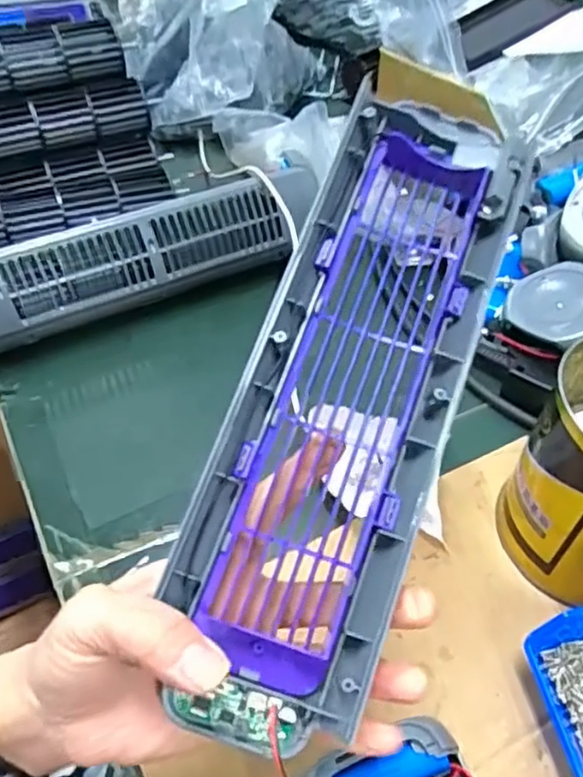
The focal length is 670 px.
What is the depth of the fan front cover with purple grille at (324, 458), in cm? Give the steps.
Edges: (430, 111), (230, 743)
True span ≈ 27.5 cm
Apparent span = √((430 − 230)² + (743 − 111)²) = 663 px
Distance = focal length × true span ÷ apparent span = 670 × 27.5 ÷ 663 = 27.8 cm
